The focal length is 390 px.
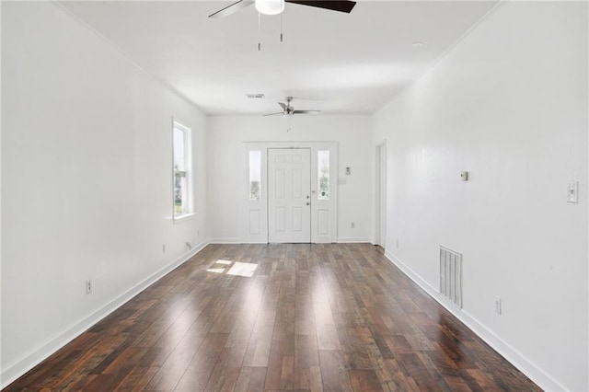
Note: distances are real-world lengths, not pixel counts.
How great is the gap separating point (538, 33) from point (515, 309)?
6.09 ft

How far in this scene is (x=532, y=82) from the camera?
2586 mm

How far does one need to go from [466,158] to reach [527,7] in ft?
4.36

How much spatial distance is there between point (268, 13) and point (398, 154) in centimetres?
419

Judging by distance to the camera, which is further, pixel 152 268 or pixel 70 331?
pixel 152 268

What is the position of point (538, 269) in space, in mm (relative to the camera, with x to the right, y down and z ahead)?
(1560, 467, 2514)

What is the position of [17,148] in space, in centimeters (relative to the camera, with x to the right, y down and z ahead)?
(-182, -31, 259)

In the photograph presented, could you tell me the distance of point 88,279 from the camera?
3449mm

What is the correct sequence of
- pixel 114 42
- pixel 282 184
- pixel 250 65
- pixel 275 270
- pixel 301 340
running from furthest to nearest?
pixel 282 184, pixel 275 270, pixel 250 65, pixel 114 42, pixel 301 340

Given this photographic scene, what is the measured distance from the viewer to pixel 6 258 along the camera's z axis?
2492 millimetres

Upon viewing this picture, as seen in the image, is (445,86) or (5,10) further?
(445,86)

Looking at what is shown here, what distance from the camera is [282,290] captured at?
459cm

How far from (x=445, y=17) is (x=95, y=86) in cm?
313

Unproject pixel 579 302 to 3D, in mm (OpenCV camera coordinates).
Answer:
(1552, 579, 2145)

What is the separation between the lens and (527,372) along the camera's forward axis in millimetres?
2570

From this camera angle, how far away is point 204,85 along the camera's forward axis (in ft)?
17.9

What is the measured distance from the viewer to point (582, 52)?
7.02 feet

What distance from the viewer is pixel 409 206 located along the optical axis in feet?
17.9

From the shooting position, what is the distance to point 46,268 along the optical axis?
2.87 metres

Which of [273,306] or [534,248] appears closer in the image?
[534,248]

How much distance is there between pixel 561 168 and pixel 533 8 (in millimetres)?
1101

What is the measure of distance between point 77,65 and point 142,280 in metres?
2.50

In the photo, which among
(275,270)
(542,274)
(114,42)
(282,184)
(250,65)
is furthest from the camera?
(282,184)
